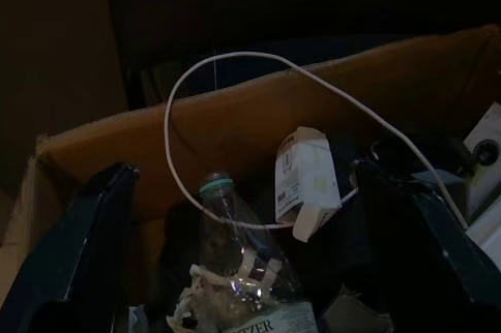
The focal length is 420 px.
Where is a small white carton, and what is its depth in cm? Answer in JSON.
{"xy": [304, 178], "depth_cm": 35.5}
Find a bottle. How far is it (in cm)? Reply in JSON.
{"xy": [256, 306], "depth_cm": 32.2}
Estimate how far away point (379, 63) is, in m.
0.409
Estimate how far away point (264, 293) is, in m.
0.328
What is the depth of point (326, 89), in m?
0.411
